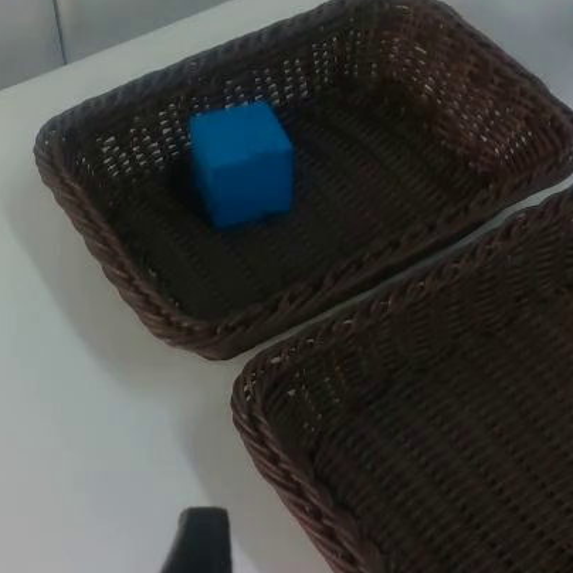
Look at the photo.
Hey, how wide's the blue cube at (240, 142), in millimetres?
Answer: roughly 58 mm
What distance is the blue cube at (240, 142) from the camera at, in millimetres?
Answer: It's about 510 mm away.
